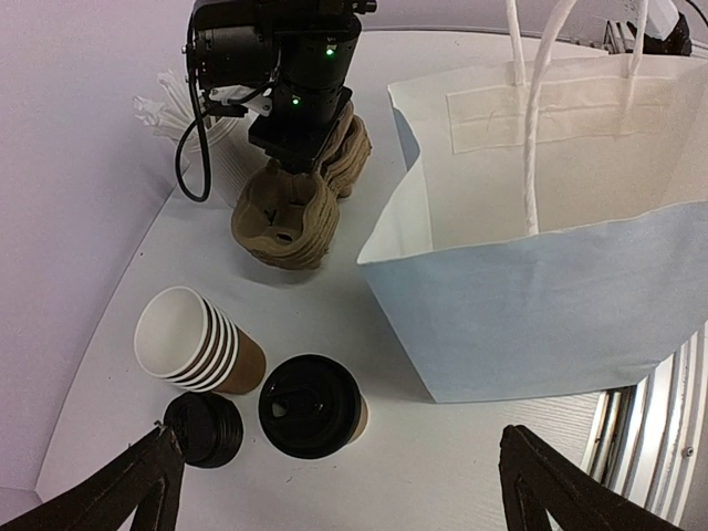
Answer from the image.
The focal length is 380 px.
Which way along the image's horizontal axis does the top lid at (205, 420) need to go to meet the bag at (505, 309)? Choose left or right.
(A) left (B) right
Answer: (B)
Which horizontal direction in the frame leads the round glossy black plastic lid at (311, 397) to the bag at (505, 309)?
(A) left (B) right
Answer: (B)
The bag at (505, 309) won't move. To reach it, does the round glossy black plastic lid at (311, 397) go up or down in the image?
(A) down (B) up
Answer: (B)
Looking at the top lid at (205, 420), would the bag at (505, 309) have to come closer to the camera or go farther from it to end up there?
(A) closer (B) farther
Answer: (B)
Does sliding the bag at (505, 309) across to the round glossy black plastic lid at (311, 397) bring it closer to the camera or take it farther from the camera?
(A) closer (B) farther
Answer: (B)
